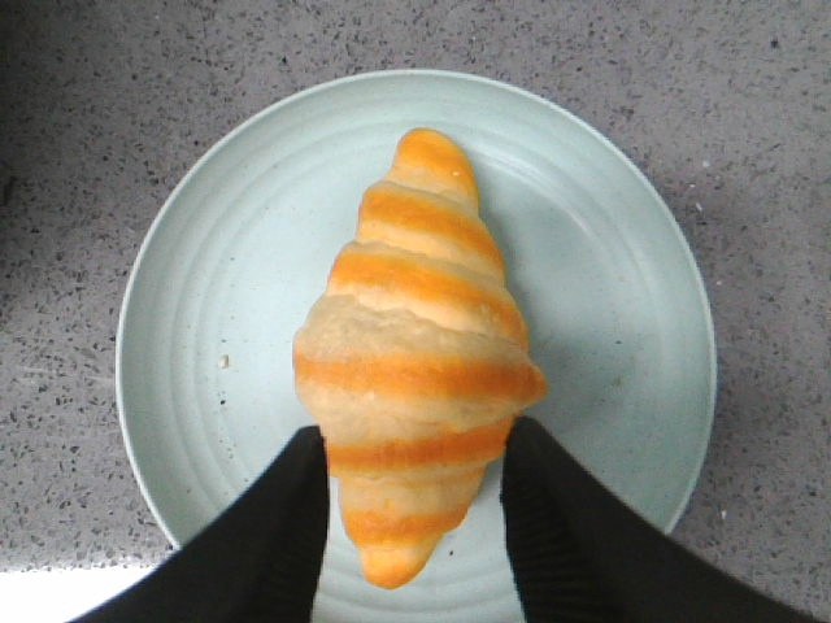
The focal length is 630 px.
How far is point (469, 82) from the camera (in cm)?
23.7
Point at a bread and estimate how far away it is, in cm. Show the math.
Location: (417, 375)
Edge pixels: (299, 394), (523, 318)
Apparent size = √((523 − 299)² + (394 − 318)²) = 237 px
Physical size ≈ 7.8 cm
Depth = focal length × physical size ÷ apparent size = 630 × 7.8 ÷ 237 = 20.7 cm
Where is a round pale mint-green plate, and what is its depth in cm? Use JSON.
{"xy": [238, 252], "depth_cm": 24.3}
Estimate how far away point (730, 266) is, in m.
0.256
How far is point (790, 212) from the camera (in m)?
0.262
